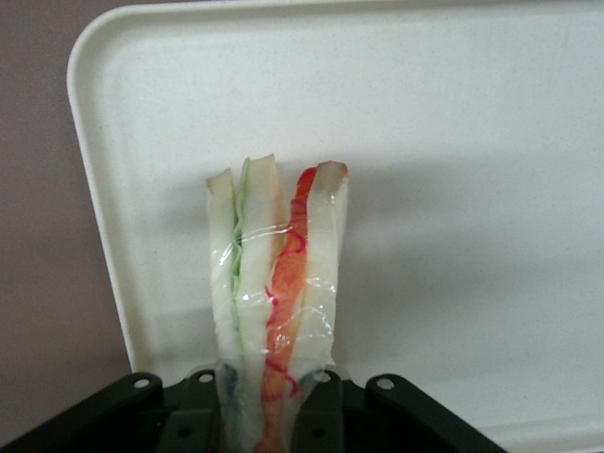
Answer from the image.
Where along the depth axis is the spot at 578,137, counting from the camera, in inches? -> 8 inches.
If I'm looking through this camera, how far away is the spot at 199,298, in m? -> 0.20 metres.
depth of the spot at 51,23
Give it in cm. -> 16 centimetres.
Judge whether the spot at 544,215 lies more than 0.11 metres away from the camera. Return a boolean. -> True
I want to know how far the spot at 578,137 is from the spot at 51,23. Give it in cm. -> 26 centimetres.
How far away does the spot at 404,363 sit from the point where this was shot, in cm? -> 22 centimetres.
